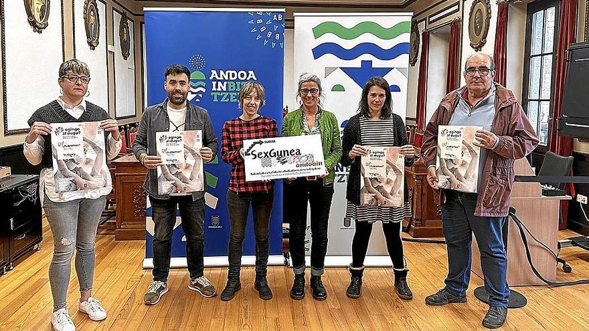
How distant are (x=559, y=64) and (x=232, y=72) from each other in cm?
345

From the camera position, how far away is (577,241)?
457 centimetres

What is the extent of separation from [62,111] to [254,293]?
173 cm

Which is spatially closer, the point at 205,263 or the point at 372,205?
the point at 372,205

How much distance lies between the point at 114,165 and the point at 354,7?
707cm

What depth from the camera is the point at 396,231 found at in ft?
11.3

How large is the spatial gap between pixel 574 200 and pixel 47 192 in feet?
16.3

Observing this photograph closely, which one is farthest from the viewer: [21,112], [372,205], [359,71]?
[21,112]

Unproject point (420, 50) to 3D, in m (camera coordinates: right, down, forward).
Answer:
(2.26, -2.07, 9.38)

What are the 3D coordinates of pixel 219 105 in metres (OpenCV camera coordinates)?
(-0.58, -0.46, 4.02)

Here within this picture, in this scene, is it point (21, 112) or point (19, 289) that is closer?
point (19, 289)

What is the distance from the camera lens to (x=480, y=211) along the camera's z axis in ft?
9.76

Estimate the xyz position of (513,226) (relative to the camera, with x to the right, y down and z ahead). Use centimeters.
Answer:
(153, 43, 365)

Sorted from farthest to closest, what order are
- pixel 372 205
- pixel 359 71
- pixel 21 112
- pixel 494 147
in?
pixel 21 112 > pixel 359 71 > pixel 372 205 > pixel 494 147

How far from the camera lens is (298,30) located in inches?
160

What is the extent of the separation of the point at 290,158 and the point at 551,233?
6.54 feet

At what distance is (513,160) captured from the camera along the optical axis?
2986mm

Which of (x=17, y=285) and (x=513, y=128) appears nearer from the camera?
(x=513, y=128)

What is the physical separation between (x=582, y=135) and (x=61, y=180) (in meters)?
3.84

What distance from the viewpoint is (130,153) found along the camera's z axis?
5.75m

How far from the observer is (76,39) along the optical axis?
7.16m

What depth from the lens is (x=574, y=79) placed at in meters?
4.36

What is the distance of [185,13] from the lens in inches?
154
